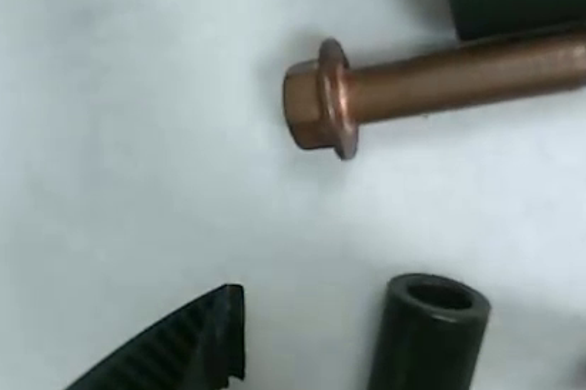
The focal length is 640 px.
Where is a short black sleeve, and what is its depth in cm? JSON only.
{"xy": [422, 373], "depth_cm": 11.1}
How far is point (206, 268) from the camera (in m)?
0.132
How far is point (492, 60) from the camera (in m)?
0.096
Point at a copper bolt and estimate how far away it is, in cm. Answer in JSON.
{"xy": [458, 81], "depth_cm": 9.8}
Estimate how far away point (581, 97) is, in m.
0.102
